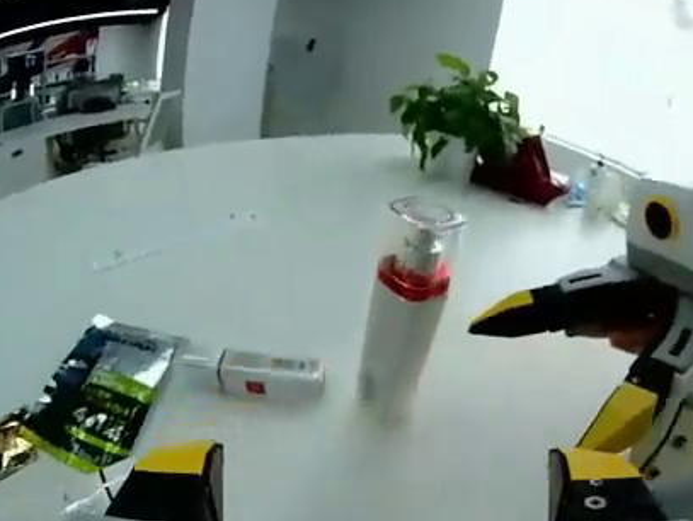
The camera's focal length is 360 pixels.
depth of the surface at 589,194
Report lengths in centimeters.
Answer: Depth: 100.0 cm.
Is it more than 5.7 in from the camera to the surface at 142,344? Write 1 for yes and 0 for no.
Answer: 1
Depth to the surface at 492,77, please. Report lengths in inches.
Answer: Roughly 35.4 in from the viewpoint.
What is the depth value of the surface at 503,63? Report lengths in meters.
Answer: The surface at 503,63 sits about 2.014 m away.
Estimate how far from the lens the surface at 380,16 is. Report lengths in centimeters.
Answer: 246.8 cm, roughly.
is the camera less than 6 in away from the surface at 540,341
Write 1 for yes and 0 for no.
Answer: 0
